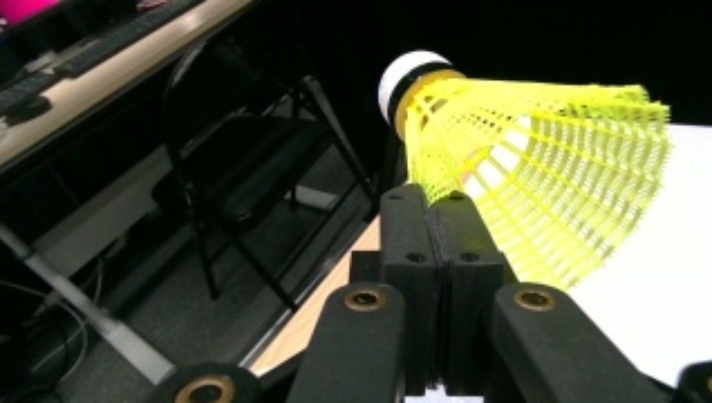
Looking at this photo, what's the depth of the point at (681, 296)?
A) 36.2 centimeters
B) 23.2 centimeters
A
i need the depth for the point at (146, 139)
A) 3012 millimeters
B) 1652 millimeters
B
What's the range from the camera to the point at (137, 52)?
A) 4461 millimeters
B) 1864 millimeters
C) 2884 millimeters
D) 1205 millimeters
D
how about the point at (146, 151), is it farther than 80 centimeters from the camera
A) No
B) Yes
B
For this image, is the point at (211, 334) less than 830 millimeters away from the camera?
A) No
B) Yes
A
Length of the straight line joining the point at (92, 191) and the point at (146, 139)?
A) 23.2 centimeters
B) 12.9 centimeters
A
